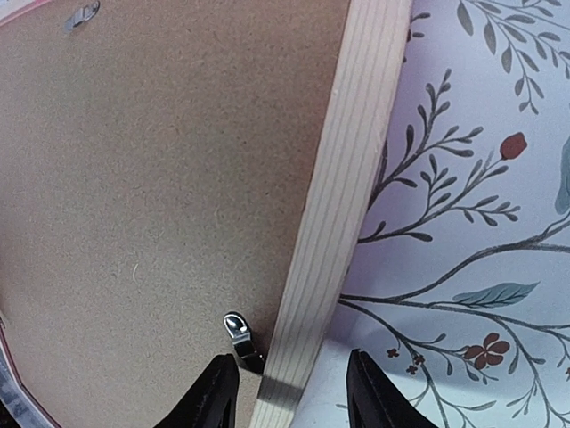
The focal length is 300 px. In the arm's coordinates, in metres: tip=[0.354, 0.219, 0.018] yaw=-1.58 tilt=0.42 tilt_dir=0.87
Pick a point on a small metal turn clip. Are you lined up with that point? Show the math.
Small metal turn clip: pixel (238, 329)
Where the gripper would land: (292, 365)
Offset right in the picture ≈ -0.021 m
Offset up in the picture ≈ 0.009 m
Picture right, in the arm's axes = (cos(yaw), sin(yaw)) = (cos(-1.58), sin(-1.58)) = (-0.009, -1.000)
Picture up, in the arm's axes = (-sin(yaw), cos(yaw)) = (1.000, -0.009)
Move = offset right × picture right + offset up × picture up = -0.021 × (-0.009, -1.000) + 0.009 × (1.000, -0.009) = (0.009, 0.021) m
Target = tip + move = (0.354, 0.219) + (0.009, 0.021) = (0.363, 0.240) m
Length of the move = √(0.009² + 0.021²) = 0.023 m
Lined up (within 0.02 m)? 0.023 ≥ 0.02, so no
